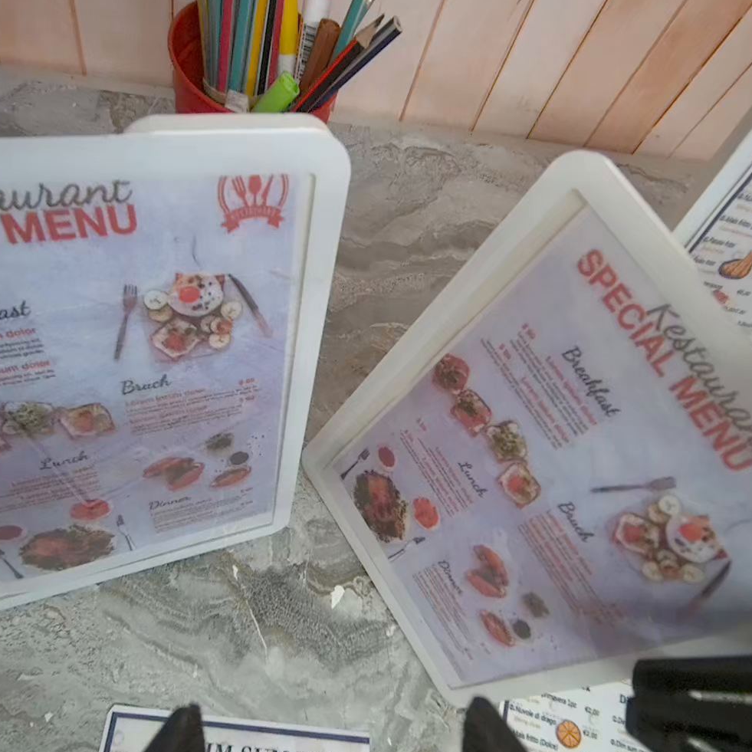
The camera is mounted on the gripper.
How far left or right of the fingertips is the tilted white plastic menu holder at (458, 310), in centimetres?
right by 4.8cm
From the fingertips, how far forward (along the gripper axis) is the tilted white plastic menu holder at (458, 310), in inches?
5.2in
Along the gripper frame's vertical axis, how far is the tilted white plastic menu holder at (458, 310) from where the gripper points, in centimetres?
up by 3.7cm
